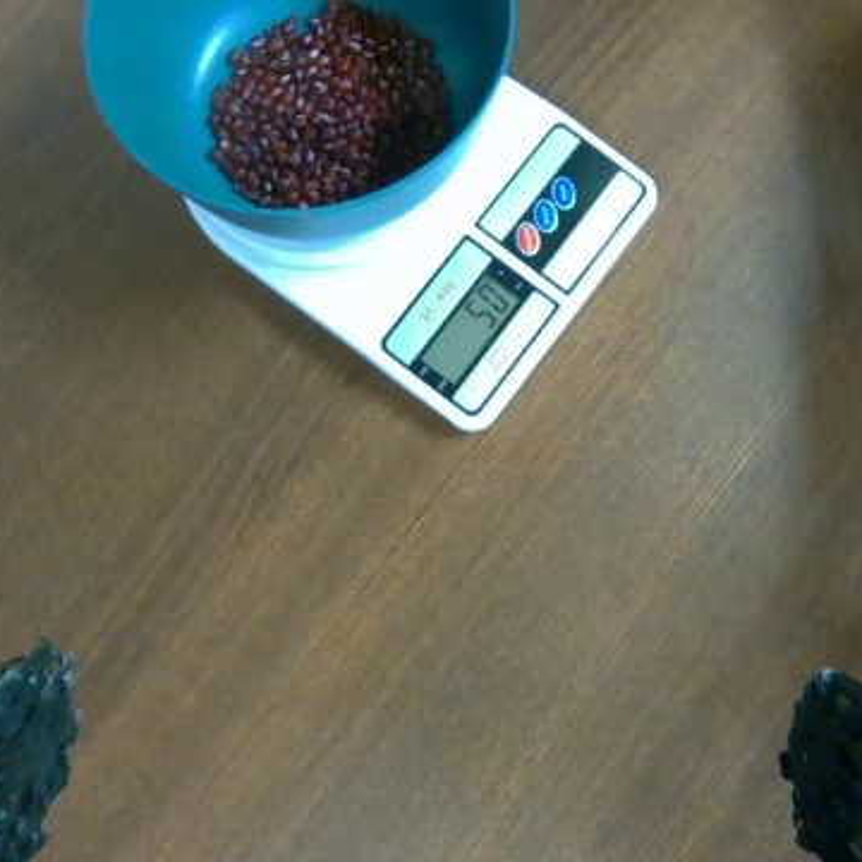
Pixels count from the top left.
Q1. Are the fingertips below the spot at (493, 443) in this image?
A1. yes

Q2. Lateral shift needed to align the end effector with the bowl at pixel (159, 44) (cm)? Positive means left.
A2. +12.3

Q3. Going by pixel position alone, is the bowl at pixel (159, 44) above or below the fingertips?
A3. above

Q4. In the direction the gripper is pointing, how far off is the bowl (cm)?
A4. 30.2

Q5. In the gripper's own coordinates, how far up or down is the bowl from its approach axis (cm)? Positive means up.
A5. +7.6

